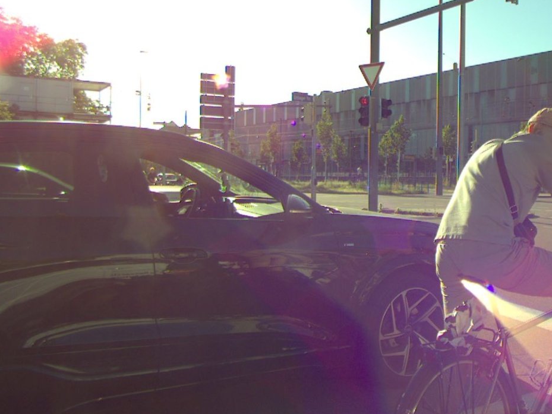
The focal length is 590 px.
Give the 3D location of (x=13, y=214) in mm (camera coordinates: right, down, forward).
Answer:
(-1226, 27, 2953)

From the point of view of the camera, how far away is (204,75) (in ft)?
108

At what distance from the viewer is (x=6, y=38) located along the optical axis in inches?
2157

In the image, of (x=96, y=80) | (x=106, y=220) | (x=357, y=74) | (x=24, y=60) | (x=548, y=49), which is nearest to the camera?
(x=106, y=220)

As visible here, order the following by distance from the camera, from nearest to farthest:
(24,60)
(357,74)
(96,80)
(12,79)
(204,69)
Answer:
(357,74) → (204,69) → (12,79) → (96,80) → (24,60)

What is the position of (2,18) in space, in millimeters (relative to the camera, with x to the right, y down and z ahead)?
(-24059, -16217, 54391)

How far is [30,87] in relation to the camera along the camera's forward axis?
46.5 metres

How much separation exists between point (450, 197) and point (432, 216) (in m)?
0.11

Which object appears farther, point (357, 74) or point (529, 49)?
point (529, 49)

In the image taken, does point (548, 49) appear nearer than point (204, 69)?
No

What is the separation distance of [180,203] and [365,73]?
1228cm

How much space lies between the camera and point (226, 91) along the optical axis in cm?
3340

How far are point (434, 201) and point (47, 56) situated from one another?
69668 millimetres

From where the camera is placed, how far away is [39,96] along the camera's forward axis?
4680 centimetres

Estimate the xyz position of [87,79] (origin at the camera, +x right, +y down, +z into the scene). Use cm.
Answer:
(-1525, -1013, 4973)

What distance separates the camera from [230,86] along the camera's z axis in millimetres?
33463

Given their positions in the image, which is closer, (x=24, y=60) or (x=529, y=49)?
(x=24, y=60)

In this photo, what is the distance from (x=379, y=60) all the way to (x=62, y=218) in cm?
1377

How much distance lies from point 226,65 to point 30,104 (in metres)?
20.5

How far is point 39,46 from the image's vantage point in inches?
2564

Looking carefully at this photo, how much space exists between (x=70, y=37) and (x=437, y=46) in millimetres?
45179

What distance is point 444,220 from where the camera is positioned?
2.52 m

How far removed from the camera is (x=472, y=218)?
7.85ft
